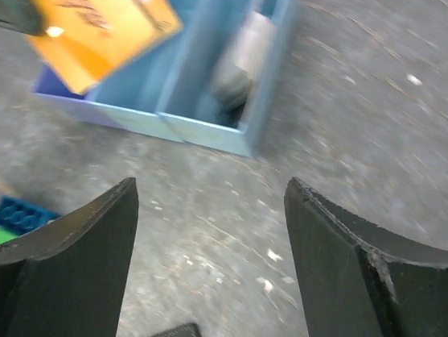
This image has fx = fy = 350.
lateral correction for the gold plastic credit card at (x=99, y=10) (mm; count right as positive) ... -67
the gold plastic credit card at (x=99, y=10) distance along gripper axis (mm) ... 111
